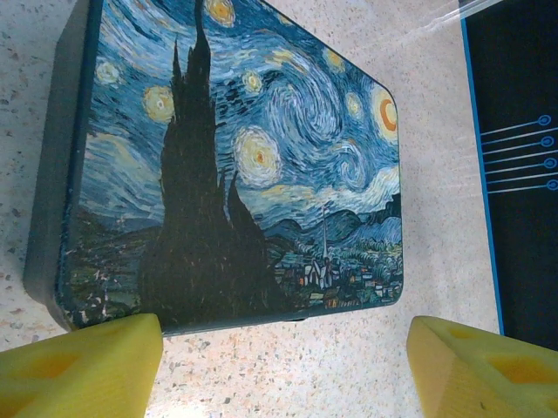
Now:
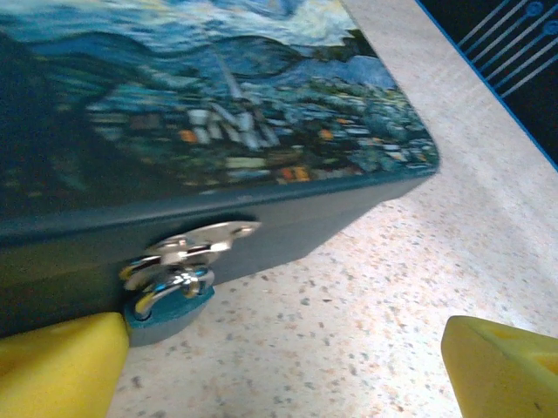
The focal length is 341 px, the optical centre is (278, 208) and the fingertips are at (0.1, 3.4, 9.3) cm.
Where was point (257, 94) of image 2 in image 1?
[332, 254]
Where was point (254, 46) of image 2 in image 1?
[341, 218]
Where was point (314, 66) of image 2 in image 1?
[364, 230]
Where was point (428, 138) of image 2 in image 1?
[401, 280]
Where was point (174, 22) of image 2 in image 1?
[313, 206]
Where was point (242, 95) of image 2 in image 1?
[327, 255]
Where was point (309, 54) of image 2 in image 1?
[364, 220]
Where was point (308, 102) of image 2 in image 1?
[352, 257]
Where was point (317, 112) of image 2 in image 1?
[353, 264]
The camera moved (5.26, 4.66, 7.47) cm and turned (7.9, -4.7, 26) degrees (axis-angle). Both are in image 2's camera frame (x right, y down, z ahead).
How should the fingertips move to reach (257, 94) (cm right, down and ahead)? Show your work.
In image 1: (332, 254)
Lens distortion: small
With the camera's turn undone = (332, 254) rotated by (-7.9, 4.7, -26) degrees = (388, 266)
Parallax in y = 266 - 94 = 172 px
Pixels from centre = 266 - 208 = 58 px
Depth = (focal length * move down - pixels from centre * move ahead) / parallax = (341 * 4.66 - 58 * 7.47) / 172 = (1589.06 - 433.26) / 172 = 1155.8 / 172 = 6.7 cm
Right of the camera = (x - centre x) * depth / focal length = (257 - 278) * 6.7 / 341 = -0.4 cm
Down from the camera = (y - centre y) * depth / focal length = (94 - 208) * 6.7 / 341 = -2.2 cm
From the fingertips = (right, down, depth) - fingertips = (-0.4, -2.2, 6.7) - (0.1, 3.4, 9.3) = (-0.5, -5.6, -2.6) cm
Would closing now pinch that exact spot? no
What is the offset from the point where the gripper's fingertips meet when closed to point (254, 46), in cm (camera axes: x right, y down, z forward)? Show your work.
In image 1: (341, 218)
Lens distortion: small
With the camera's turn undone = (341, 218) rotated by (-7.9, 4.7, -26) degrees = (379, 229)
Parallax in y = 229 - 46 = 183 px
Pixels from centre = 229 - 208 = 21 px
Depth = (focal length * move down - pixels from centre * move ahead) / parallax = (341 * 4.66 - 21 * 7.47) / 183 = (1589.06 - 156.87) / 183 = 1432.19 / 183 = 7.8 cm
Right of the camera = (x - centre x) * depth / focal length = (254 - 278) * 7.8 / 341 = -0.5 cm
Down from the camera = (y - centre y) * depth / focal length = (46 - 208) * 7.8 / 341 = -3.7 cm
From the fingertips = (right, down, depth) - fingertips = (-0.5, -3.7, 7.8) - (0.1, 3.4, 9.3) = (-0.6, -7.1, -1.5) cm
Would closing now pinch that exact spot? no
